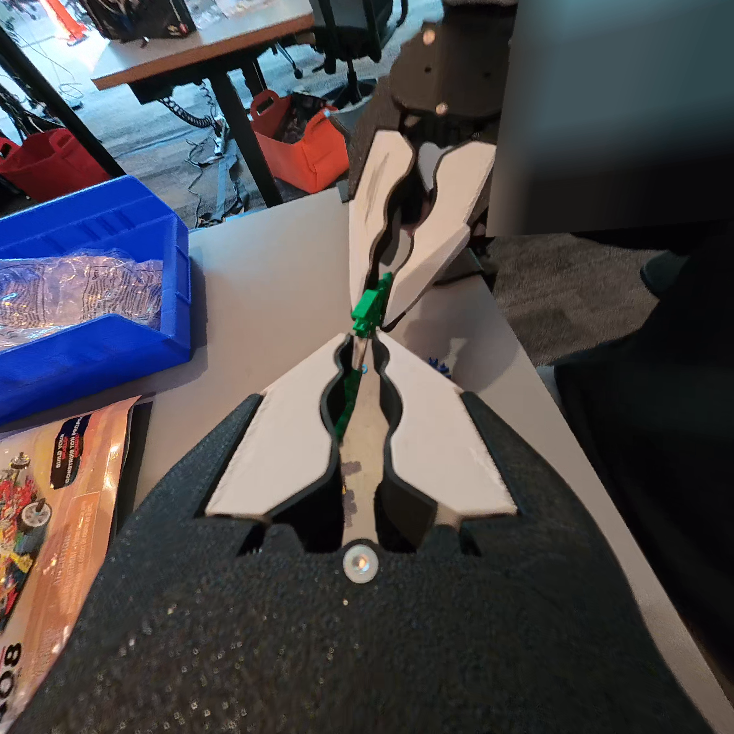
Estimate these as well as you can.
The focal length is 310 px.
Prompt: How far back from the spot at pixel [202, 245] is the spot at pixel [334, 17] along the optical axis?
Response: 90.2 cm

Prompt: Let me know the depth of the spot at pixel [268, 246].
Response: 41.5 cm

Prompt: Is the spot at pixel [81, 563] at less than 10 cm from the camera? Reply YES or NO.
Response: NO

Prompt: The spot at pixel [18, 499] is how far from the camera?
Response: 29.2 cm

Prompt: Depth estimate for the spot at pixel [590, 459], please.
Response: 32.9 cm

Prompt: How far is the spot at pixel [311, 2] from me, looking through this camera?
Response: 129.6 cm

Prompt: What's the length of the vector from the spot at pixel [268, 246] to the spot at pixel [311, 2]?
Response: 163.2 cm

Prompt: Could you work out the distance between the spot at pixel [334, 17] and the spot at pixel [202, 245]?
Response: 162.5 cm

